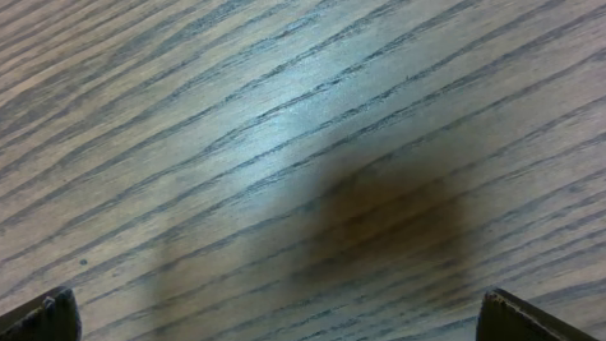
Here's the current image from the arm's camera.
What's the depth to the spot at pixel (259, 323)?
Approximately 131 millimetres.

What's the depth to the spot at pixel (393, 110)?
Approximately 126 millimetres.

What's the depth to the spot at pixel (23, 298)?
Approximately 138 millimetres.

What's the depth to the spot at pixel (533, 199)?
Approximately 123 millimetres.

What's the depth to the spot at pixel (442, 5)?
Approximately 123 millimetres.

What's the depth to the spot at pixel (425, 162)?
Approximately 125 millimetres.

